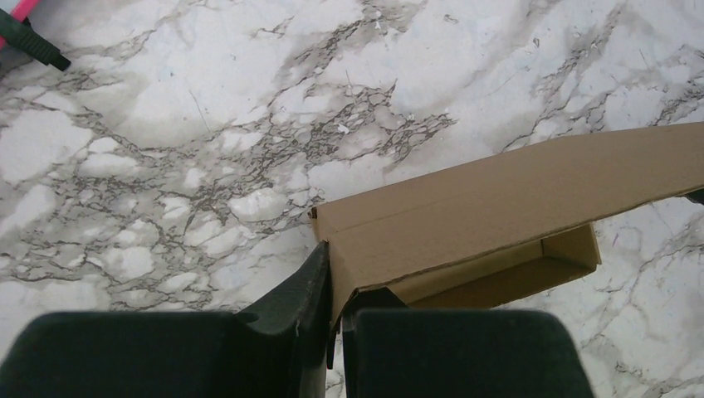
The estimated depth of the spot at (616, 24) from the camera is 319 mm.
The estimated depth of the spot at (227, 133) from the camera is 255 mm.
The estimated depth of the spot at (517, 75) from the camera is 299 mm.
The estimated depth of the spot at (349, 166) from the camera is 271 mm.
The estimated depth of the spot at (66, 58) from the camera is 230 mm.
The estimated depth of the spot at (102, 21) from the camera is 241 mm.
The distance between the lens and the spot at (259, 116) is 259 mm.
